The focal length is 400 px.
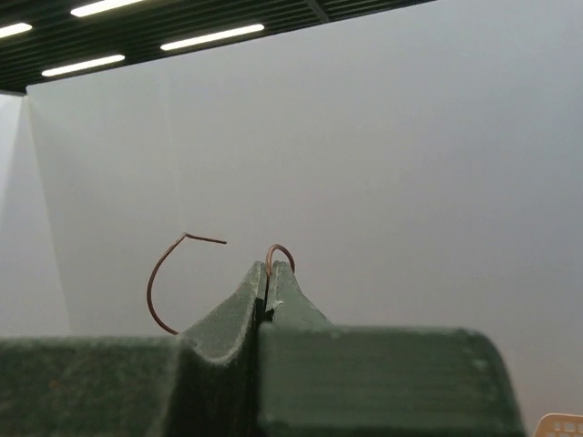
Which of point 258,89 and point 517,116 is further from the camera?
point 258,89

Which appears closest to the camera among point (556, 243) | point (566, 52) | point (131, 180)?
point (566, 52)

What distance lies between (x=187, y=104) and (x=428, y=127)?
0.40 m

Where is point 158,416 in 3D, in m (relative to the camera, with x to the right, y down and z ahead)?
(-0.010, 0.015, 0.030)

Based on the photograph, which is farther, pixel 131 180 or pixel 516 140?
pixel 131 180

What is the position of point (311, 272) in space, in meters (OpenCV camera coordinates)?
(0.035, 0.093, 0.676)

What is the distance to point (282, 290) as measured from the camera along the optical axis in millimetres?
107

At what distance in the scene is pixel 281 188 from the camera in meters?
0.66

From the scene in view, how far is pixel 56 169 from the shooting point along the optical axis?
78.4cm

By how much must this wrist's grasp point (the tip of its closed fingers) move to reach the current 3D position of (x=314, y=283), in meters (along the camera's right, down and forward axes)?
(0.048, 0.093, 0.529)

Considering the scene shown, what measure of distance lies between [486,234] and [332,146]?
270 mm

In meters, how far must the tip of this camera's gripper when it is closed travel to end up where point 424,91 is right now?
0.52

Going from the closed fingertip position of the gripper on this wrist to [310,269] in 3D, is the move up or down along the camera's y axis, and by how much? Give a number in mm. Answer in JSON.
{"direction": "down", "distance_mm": 67}

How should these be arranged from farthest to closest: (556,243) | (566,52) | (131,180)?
(131,180) > (556,243) > (566,52)

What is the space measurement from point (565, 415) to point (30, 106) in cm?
104.2

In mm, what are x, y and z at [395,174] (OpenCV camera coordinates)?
(161, -68, 612)

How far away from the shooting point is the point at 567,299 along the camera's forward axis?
577 millimetres

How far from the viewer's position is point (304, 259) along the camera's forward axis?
2.215 feet

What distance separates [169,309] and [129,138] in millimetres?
332

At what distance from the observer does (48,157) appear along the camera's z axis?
2.572 ft

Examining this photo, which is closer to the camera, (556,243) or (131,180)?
(556,243)

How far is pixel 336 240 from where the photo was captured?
25.78 inches

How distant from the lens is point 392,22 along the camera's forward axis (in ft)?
1.88

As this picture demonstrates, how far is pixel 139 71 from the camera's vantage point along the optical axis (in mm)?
703

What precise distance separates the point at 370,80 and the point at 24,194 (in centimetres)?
69.4

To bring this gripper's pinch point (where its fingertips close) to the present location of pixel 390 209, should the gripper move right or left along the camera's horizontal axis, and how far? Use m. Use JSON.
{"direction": "right", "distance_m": 0.164}

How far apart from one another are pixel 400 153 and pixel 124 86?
499mm
